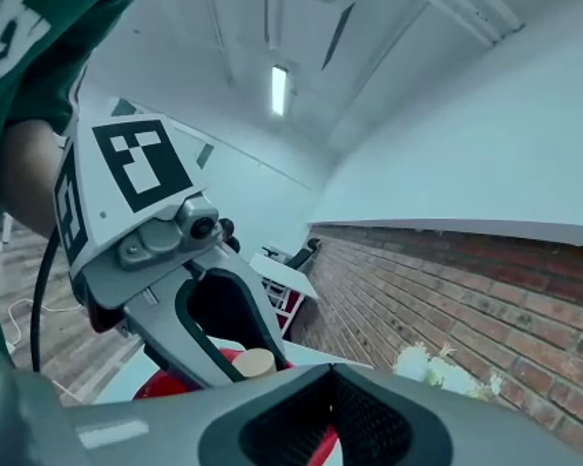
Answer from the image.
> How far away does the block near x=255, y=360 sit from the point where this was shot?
About 5.2 inches.
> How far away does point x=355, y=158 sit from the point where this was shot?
About 105.5 inches.
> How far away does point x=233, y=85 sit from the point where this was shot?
About 150.7 inches.
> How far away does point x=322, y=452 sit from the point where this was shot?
About 4.6 inches.
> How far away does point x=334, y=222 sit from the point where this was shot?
About 85.0 inches.
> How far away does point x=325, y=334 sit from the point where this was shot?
About 54.6 inches.
